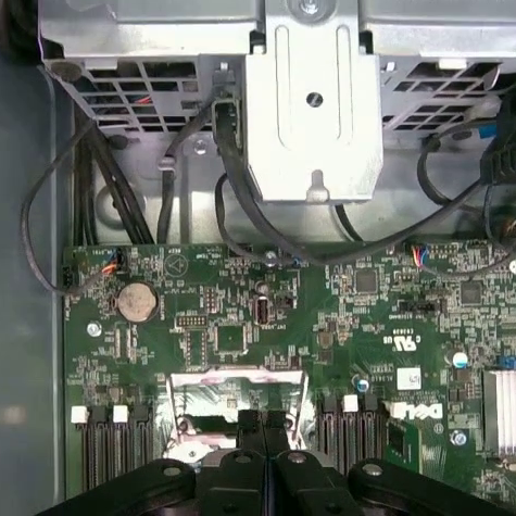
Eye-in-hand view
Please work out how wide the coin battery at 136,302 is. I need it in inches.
around 0.8 in
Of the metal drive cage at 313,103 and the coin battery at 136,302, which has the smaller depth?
the metal drive cage
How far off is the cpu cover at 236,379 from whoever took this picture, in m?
around 0.223 m
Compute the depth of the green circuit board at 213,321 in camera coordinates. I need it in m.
around 0.230 m
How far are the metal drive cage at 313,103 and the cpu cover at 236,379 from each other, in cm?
around 13.9 cm
